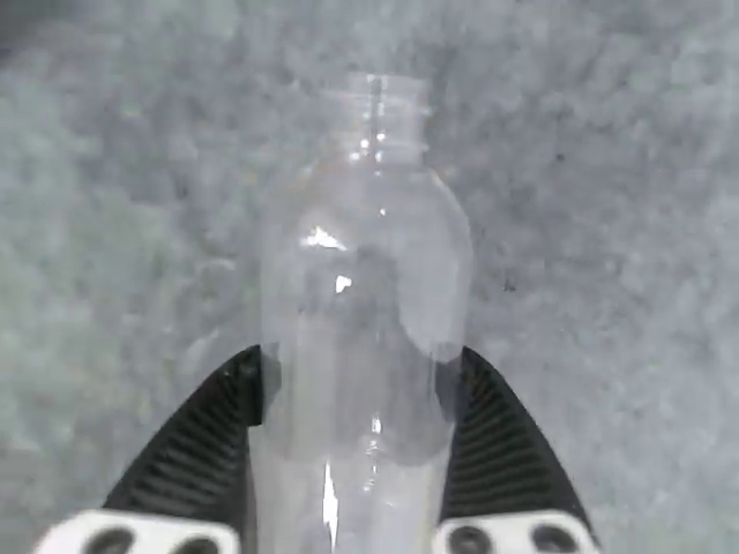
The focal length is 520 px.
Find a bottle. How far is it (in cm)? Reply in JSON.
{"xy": [367, 248], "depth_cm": 13.8}
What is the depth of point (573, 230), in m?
0.161
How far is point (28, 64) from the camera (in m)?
0.127
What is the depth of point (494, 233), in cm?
15.7
